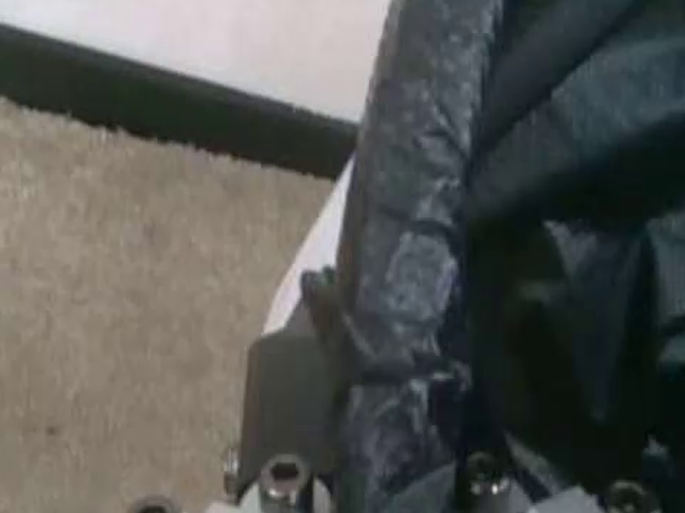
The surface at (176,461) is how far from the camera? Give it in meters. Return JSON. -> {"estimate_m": 0.467}
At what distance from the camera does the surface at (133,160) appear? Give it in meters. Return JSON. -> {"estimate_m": 0.552}
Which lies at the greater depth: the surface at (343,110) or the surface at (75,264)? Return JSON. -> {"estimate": "surface at (343,110)"}
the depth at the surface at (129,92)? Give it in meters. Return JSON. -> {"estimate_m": 0.543}
